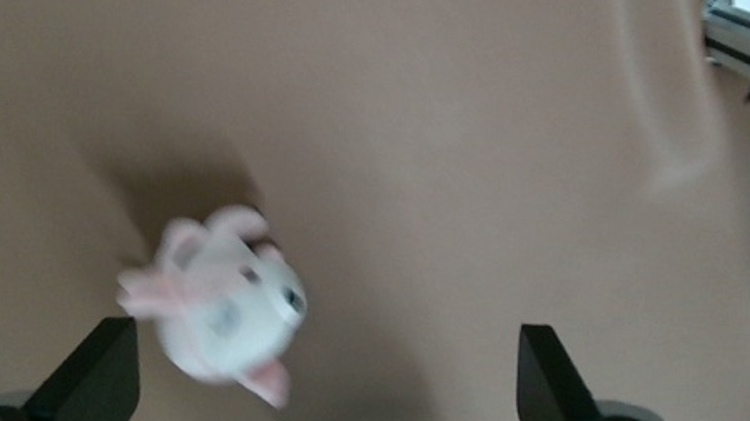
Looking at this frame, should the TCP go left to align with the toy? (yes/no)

Yes

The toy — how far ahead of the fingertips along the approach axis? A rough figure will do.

33 cm

